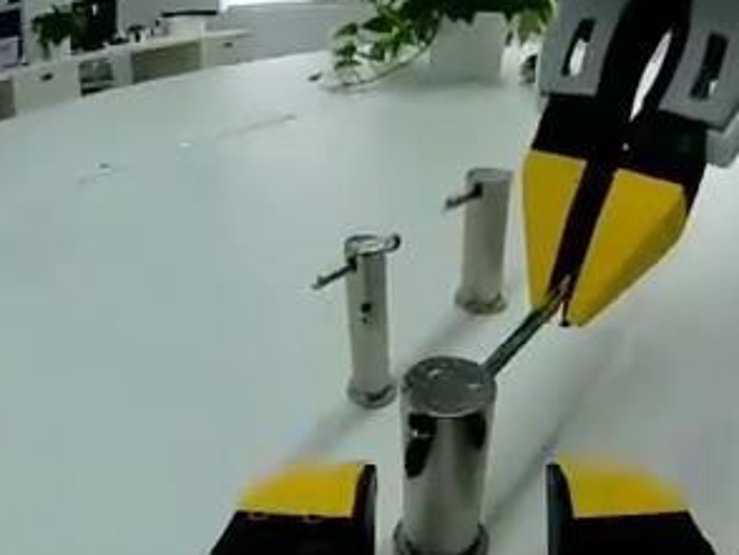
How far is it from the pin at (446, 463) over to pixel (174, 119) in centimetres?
67 cm

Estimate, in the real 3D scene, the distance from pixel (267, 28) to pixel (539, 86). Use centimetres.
390 cm

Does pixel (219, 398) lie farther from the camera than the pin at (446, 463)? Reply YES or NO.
YES

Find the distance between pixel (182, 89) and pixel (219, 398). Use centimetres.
85 cm

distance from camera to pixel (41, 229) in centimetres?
35 cm

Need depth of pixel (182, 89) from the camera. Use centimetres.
90 cm

